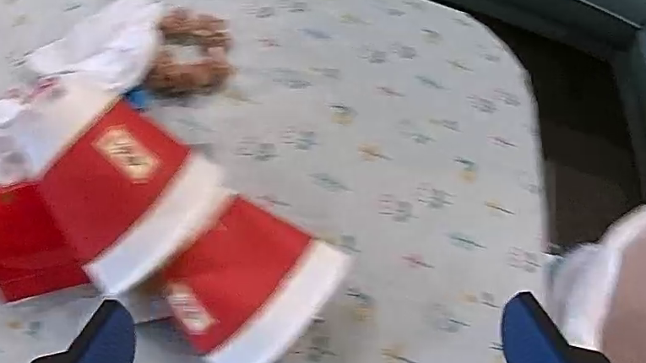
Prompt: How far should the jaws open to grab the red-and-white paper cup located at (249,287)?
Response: 8.2 cm

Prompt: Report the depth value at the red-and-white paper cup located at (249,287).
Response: 24.4 cm

